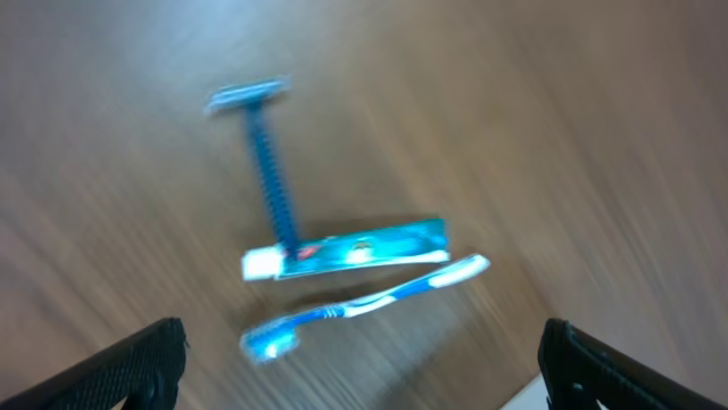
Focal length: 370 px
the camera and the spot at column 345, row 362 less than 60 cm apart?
yes
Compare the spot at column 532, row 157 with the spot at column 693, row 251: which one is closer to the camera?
the spot at column 532, row 157
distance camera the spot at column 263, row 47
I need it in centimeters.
23.5 cm
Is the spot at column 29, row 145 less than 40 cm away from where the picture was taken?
yes
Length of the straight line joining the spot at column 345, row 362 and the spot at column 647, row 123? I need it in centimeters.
32.8 cm
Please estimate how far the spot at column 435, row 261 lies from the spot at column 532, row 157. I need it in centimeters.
11.6 cm
